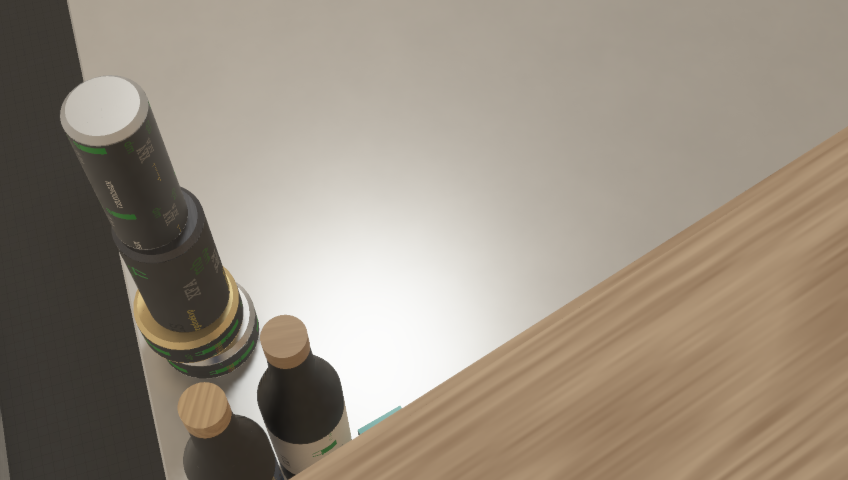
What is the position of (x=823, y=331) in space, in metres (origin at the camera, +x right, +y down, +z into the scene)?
(0.152, 0.035, 0.415)

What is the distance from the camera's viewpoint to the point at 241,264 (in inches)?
38.50

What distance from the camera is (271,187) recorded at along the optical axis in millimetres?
1019

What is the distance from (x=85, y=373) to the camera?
1.820m

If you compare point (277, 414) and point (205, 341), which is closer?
point (277, 414)

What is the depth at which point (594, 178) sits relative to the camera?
1.021 metres

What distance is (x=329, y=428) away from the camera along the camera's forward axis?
30.32 inches

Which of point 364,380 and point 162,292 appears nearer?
point 162,292

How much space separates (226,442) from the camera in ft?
2.263

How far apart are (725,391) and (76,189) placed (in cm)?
177.2

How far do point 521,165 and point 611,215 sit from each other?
0.097 meters

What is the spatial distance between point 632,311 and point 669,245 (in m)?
0.034

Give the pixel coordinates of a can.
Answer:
[125, 160]

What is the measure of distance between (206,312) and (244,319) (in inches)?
2.64

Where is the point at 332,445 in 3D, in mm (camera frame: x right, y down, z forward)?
(-67, 150, 799)

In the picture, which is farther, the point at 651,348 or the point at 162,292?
the point at 162,292

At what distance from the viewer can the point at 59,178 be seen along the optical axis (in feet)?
6.612

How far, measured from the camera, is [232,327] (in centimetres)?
88.3
